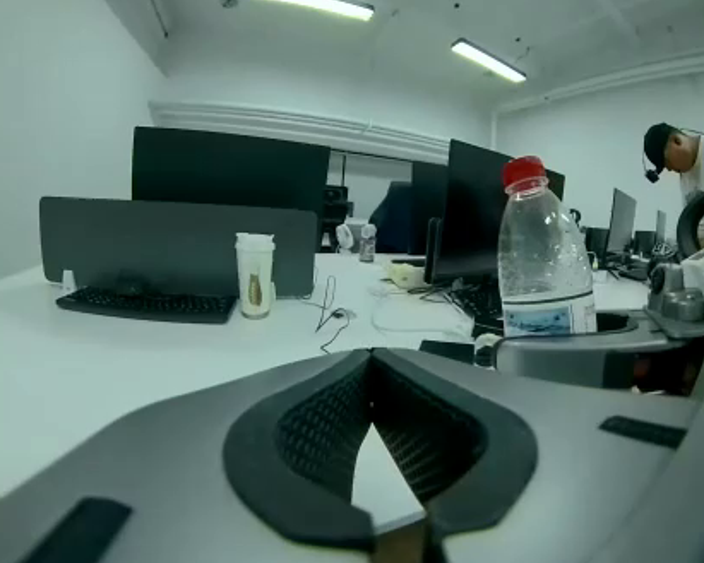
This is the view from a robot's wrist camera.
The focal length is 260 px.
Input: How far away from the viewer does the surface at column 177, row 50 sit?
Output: 2.03 m.
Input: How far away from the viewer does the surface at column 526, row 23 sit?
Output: 1.68 m.
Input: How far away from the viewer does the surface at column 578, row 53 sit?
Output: 1.85 m.
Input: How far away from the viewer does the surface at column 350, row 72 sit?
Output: 2.73 m.
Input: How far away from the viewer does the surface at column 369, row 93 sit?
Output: 2.89 m.
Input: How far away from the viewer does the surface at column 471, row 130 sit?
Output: 3.51 m.
